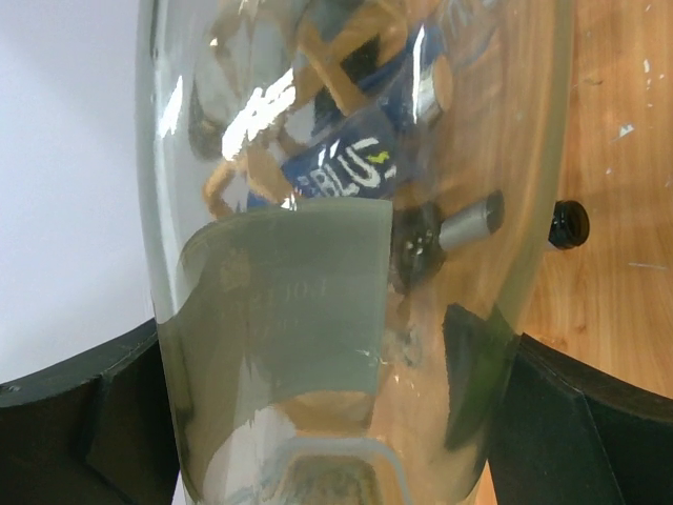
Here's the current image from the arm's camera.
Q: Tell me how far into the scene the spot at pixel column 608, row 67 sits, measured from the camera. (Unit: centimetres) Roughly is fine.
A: Roughly 32 centimetres.
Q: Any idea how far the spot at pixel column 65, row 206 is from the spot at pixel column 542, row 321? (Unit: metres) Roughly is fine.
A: Roughly 0.57 metres.
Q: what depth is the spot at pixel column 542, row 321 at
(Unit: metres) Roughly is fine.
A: Roughly 0.36 metres.
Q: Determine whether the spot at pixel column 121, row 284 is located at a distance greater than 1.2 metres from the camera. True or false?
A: False.
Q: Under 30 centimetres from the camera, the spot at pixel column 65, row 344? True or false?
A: False.
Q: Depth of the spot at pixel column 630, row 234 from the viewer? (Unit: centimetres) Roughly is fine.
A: Roughly 30 centimetres.
